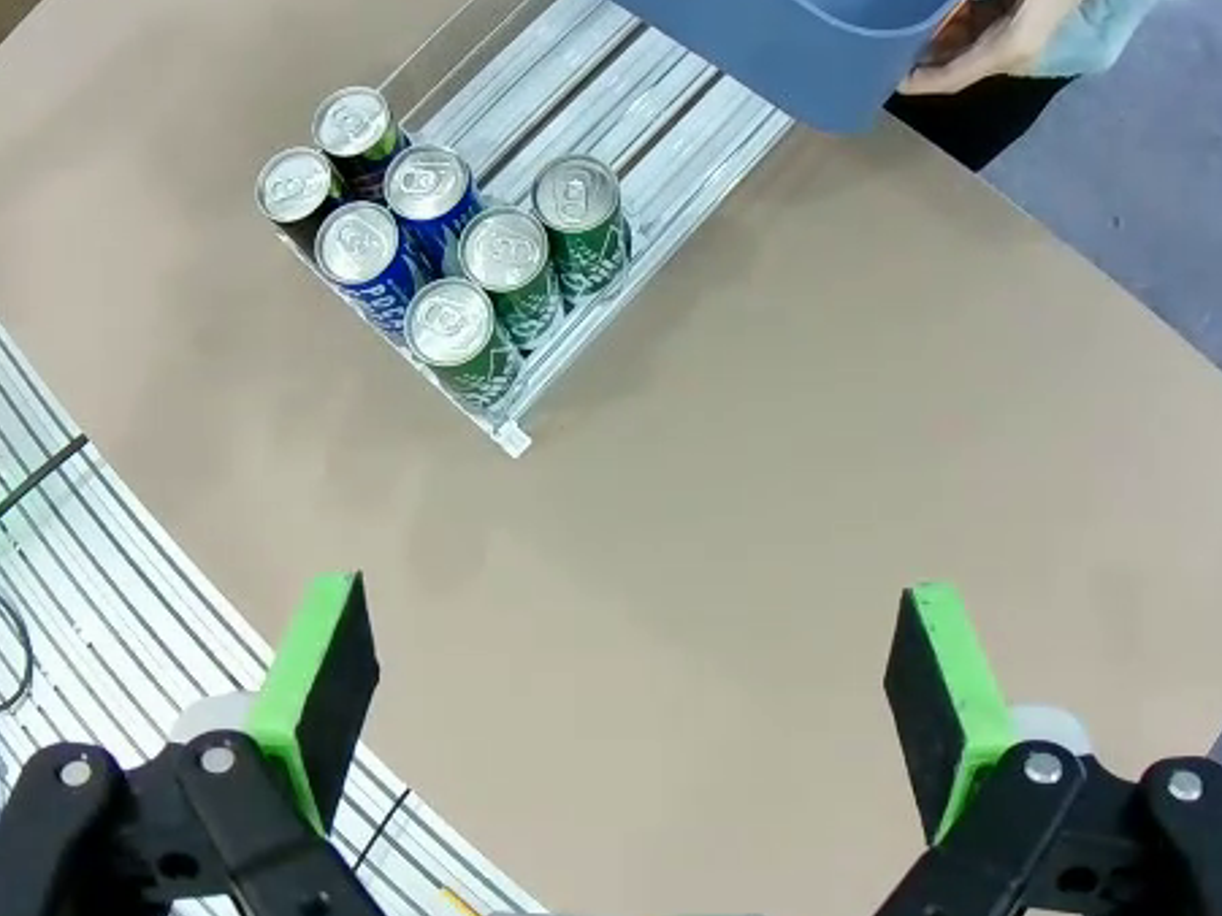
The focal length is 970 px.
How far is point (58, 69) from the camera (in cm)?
79.2
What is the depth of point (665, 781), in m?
0.586
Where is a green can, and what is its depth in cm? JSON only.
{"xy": [459, 340], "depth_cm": 53.7}
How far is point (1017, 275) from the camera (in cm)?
67.0
